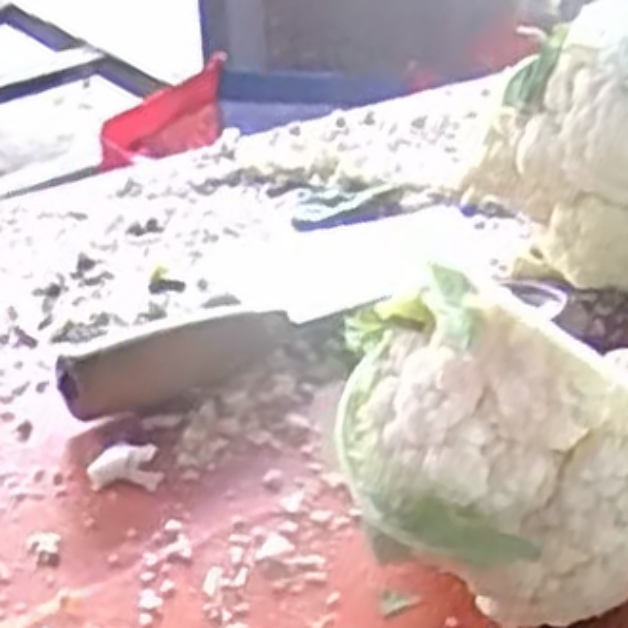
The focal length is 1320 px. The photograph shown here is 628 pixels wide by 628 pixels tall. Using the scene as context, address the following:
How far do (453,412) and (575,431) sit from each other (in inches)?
1.34

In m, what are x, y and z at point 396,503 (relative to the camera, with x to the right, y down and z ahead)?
(0.023, 0.053, 0.364)

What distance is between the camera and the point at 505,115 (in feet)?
1.898

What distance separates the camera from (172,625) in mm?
426

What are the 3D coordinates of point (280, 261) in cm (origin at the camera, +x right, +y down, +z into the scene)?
(-1.6, -2.4, 64.6)

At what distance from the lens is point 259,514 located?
47.4 centimetres

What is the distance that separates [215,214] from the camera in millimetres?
694

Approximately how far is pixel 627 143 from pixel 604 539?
210 millimetres

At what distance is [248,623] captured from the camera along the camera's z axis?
42.5cm

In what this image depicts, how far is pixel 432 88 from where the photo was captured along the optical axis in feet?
2.706

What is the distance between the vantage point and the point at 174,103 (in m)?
0.939

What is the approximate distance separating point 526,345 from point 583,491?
46 millimetres

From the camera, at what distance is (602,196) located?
0.535 meters

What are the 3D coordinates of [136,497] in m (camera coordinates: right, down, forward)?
(-0.065, 0.067, 0.484)

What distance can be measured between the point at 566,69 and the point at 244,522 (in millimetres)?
223

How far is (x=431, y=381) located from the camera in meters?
0.365

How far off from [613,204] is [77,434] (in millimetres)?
234
